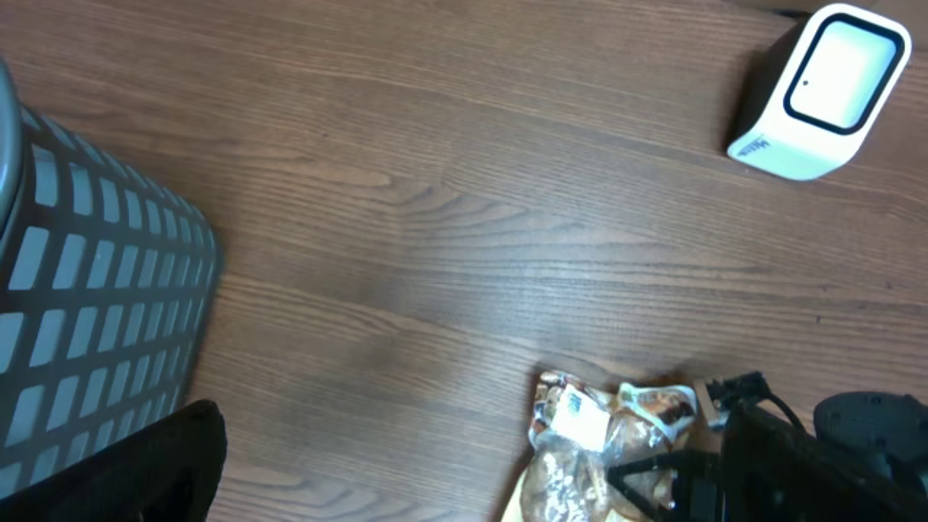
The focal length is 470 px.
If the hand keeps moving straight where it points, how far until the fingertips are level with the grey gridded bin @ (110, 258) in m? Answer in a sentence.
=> It's 0.150m.
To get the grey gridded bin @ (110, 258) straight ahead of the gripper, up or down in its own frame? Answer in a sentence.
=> The gripper should go down.
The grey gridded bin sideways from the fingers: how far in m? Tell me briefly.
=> 0.187m to the left.
